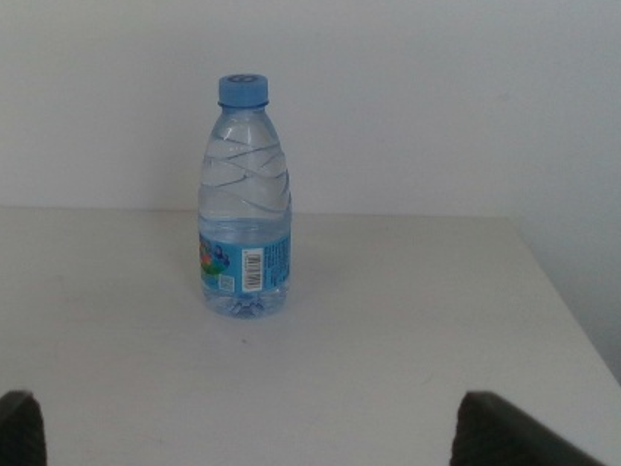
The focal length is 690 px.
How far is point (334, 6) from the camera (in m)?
0.572
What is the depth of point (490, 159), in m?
0.622
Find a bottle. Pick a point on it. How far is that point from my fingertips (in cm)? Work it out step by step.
Where the fingertips would meet: pixel (251, 436), depth: about 11.9 cm
Bottle: pixel (242, 191), depth: about 45.3 cm
Forward = object depth - fingertip depth = 45.3 - 11.9 = 33.4 cm
Right of the fingertips: about 1.3 cm
Down from the fingertips: about -7.2 cm
Distance = sqrt(forward^2 + right^2 + down^2) = sqrt(33.4^2 + 1.3^2 + (-7.2)^2) = 34.2 cm
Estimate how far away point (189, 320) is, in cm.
49.6
